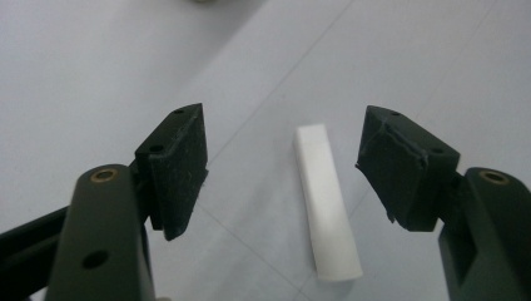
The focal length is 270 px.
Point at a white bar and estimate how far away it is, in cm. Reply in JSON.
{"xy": [338, 266], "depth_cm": 14.5}
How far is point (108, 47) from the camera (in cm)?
20.7
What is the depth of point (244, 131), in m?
0.188
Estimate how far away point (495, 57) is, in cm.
20.5
